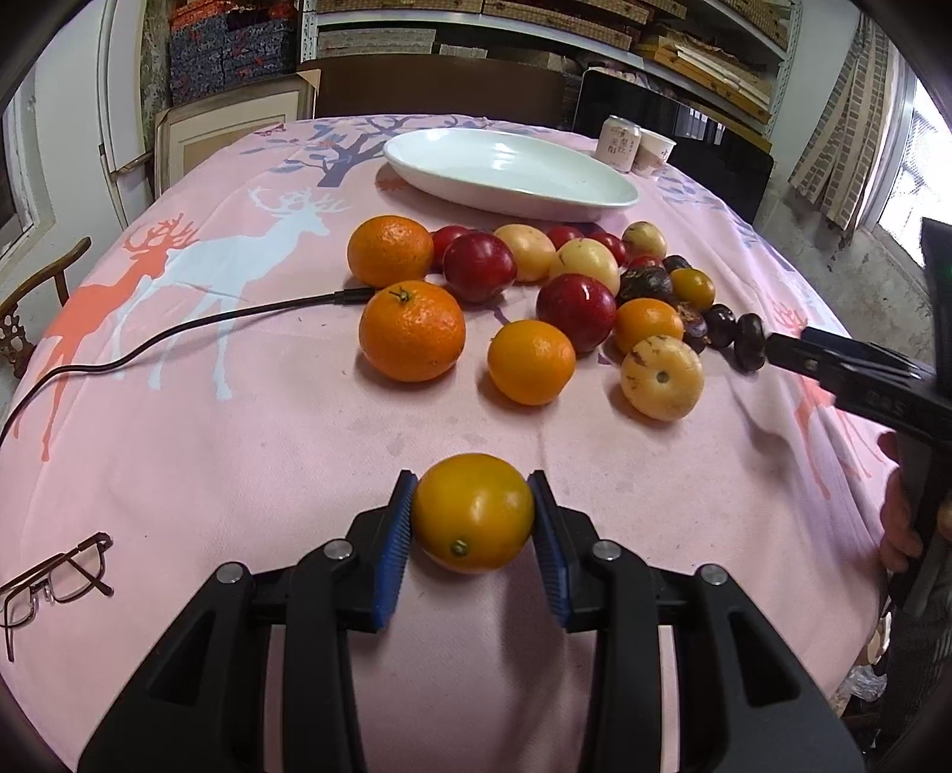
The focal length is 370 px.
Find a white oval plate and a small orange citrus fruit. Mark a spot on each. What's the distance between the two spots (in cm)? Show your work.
White oval plate: at (511, 169), depth ≈ 35.7 cm
Small orange citrus fruit: at (472, 511), depth ≈ 9.1 cm
Gap in the image plane ≈ 28.6 cm
Depth gap = 35.7 - 9.1 = 26.6 cm
Straight-line distance = √(gap in the image plane² + depth gap²) = √(28.6² + 26.6²) = 39.1 cm
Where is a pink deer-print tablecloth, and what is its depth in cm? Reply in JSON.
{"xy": [237, 451], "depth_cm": 12.4}
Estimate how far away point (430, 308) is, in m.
0.142
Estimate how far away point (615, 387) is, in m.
0.177
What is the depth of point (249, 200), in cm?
25.1
